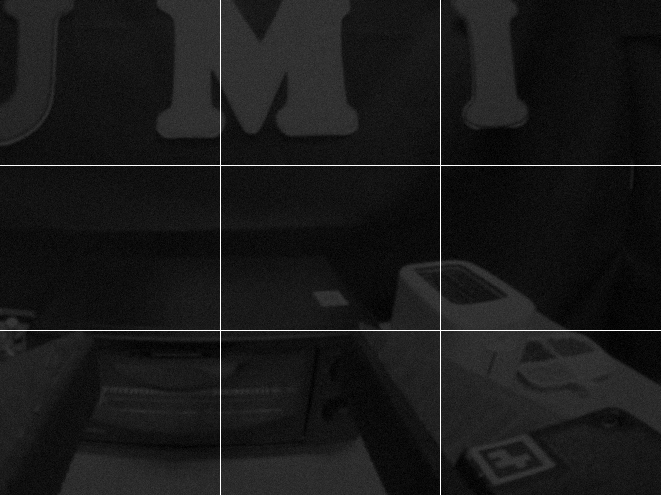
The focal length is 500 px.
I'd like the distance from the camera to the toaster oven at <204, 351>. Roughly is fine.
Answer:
42 centimetres
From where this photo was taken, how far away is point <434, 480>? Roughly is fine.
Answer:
9 centimetres
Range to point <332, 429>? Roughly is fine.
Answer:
49 centimetres
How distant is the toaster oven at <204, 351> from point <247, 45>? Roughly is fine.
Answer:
63 centimetres
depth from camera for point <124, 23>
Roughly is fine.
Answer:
72 centimetres
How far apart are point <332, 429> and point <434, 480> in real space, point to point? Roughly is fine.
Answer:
43 centimetres
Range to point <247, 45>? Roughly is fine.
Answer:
79 centimetres
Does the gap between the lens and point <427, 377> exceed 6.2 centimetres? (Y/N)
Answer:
Y
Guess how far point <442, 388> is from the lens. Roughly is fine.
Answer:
12 centimetres
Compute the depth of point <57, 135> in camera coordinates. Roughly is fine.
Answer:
71 centimetres
